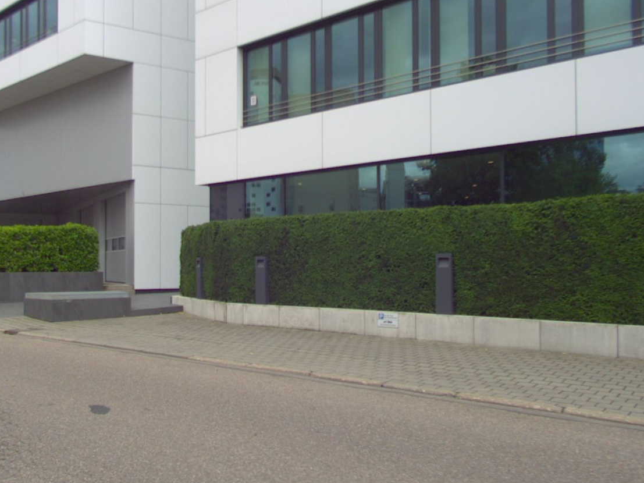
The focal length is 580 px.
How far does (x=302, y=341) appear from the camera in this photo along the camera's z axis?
10.1 meters

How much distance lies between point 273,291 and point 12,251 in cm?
1104

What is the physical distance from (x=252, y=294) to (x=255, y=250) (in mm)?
938

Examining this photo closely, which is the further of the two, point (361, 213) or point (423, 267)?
point (361, 213)

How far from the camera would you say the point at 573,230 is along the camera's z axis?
9027 mm

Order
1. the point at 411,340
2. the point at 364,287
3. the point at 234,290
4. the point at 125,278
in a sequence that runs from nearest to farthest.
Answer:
the point at 411,340, the point at 364,287, the point at 234,290, the point at 125,278

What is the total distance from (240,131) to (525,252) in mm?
8578

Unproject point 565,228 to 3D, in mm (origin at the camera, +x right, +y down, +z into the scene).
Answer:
(3534, -187, 9075)

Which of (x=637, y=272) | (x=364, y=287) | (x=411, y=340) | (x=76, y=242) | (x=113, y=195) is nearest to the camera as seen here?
(x=637, y=272)

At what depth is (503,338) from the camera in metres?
9.44

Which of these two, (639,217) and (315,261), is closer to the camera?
(639,217)

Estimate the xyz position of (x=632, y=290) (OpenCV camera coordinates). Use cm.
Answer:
(422, 66, 859)

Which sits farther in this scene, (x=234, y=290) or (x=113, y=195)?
(x=113, y=195)

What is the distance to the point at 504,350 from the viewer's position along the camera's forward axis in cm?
917

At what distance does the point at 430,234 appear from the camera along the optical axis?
404 inches

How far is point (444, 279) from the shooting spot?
10033mm

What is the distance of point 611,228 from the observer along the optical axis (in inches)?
343

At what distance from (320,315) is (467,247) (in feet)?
10.0

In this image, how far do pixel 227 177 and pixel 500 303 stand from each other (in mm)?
8476

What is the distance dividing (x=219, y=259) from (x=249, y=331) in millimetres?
2457

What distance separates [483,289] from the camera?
31.7 ft

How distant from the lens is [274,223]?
12.2 meters

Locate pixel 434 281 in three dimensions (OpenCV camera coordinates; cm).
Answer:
(190, 66, 1023)
